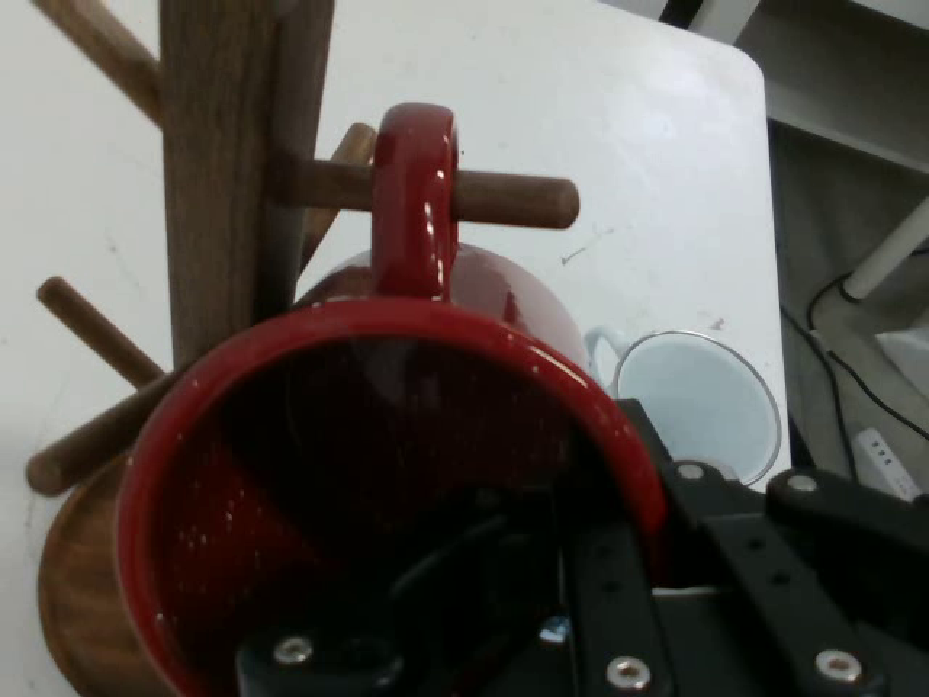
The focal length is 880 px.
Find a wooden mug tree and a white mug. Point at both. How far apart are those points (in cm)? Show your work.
Wooden mug tree: pixel (234, 93), depth: about 14.1 cm
White mug: pixel (707, 402), depth: about 44.1 cm
Difference across the image: about 17.2 cm
Depth difference = 44.1 - 14.1 = 30.0 cm
Distance = sqrt(difference across the image^2 + depth difference^2) = sqrt(17.2^2 + 30.0^2) = 34.6 cm
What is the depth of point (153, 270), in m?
0.45
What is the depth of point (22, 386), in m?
0.40
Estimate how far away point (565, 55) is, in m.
0.63
